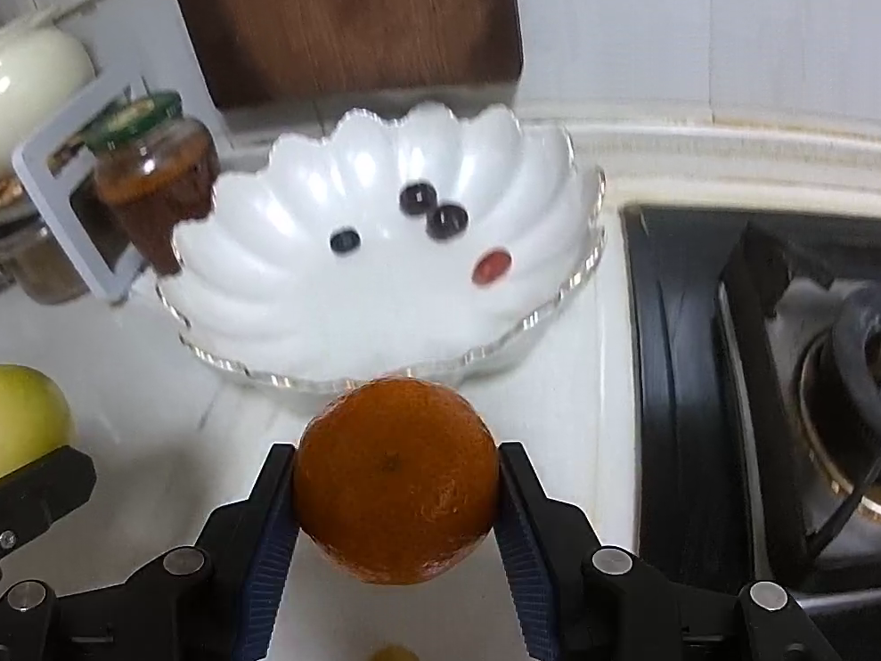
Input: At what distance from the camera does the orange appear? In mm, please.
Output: 99 mm
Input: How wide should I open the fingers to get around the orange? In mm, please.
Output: 42 mm
